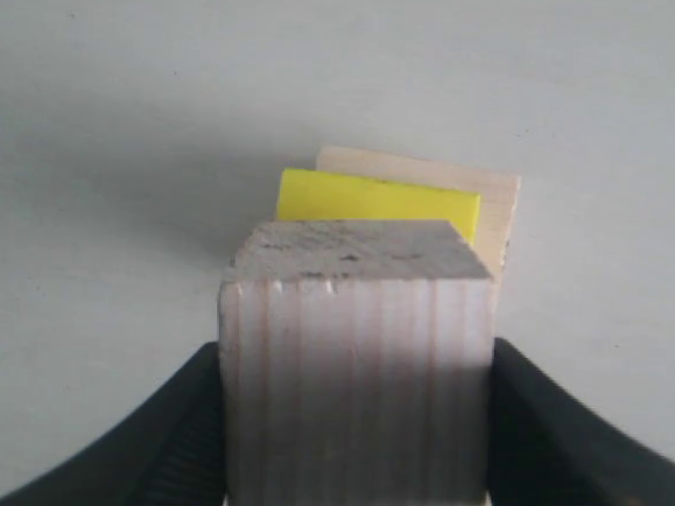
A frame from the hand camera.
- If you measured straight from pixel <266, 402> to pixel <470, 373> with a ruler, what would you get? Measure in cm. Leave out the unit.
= 4
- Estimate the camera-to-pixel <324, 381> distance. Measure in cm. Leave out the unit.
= 10
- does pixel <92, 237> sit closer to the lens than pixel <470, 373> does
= no
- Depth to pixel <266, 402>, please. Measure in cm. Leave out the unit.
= 10
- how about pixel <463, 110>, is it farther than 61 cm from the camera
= no
